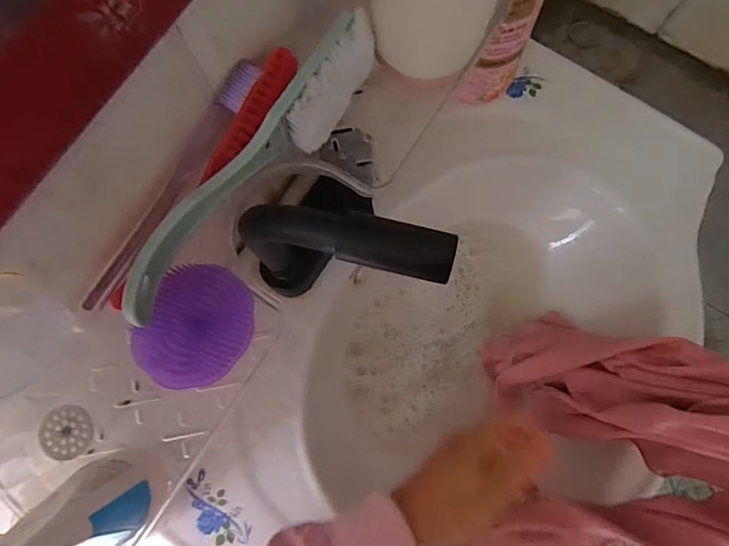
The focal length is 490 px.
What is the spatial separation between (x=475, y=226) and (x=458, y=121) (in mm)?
114

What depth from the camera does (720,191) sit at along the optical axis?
1404 millimetres

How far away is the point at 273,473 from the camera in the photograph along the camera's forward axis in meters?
0.434

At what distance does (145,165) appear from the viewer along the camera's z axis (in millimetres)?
283

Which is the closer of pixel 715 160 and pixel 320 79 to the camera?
pixel 320 79

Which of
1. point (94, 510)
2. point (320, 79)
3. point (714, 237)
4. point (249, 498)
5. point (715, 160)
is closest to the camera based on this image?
point (94, 510)

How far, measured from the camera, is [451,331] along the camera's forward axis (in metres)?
0.537

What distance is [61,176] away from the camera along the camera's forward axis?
9.15 inches

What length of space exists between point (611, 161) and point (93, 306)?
488 millimetres

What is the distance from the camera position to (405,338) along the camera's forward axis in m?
0.533

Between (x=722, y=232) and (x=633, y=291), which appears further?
(x=722, y=232)

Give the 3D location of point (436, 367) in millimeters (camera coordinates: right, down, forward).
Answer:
(79, 103, 530)

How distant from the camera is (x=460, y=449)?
365mm

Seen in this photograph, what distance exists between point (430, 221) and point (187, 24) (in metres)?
0.332

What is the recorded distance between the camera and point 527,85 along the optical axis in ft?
1.656

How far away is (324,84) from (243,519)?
37.1 centimetres

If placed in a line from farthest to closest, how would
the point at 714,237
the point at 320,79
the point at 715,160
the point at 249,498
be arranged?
1. the point at 714,237
2. the point at 715,160
3. the point at 249,498
4. the point at 320,79

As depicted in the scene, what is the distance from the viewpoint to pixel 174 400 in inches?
12.10

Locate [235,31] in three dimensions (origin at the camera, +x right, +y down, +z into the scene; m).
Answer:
(-0.075, -0.140, 0.282)

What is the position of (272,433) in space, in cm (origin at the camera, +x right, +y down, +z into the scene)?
(-8.3, 14.5, 43.7)

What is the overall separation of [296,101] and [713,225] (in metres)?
1.561

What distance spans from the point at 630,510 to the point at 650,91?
1.407 meters

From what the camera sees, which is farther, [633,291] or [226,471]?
[633,291]
